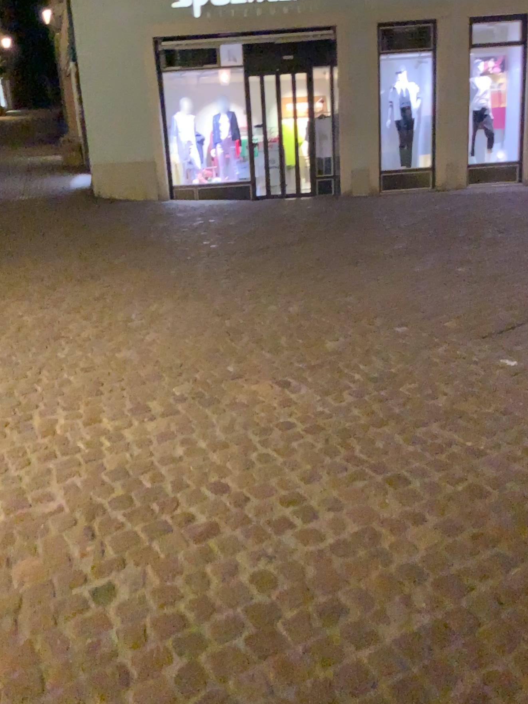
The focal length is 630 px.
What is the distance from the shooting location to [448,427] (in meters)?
2.88

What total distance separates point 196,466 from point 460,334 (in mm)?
2159

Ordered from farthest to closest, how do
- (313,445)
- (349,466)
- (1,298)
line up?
(1,298) > (313,445) > (349,466)

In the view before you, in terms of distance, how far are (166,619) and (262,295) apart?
330cm

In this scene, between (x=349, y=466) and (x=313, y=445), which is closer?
(x=349, y=466)

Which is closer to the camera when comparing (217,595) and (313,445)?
(217,595)

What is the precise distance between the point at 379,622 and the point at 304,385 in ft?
5.46

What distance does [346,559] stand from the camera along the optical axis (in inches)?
80.1

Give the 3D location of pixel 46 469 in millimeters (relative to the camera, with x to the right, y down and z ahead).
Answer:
(-882, 475, 2574)

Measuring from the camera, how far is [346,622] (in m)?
1.78

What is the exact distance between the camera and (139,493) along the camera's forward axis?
2413 mm

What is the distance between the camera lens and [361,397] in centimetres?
319

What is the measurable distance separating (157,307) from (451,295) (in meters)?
2.20

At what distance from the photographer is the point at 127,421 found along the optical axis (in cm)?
297

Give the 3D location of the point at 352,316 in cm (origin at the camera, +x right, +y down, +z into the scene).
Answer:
(61, -25, 438)

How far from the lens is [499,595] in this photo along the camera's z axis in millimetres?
1878

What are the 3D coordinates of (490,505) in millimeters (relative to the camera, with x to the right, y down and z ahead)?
(813, 551, 2294)

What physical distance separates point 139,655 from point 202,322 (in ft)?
9.13

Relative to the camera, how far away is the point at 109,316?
14.4 ft

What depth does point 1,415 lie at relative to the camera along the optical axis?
119 inches

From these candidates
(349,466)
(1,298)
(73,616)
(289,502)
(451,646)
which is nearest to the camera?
(451,646)

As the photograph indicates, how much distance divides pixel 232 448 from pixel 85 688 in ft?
4.13
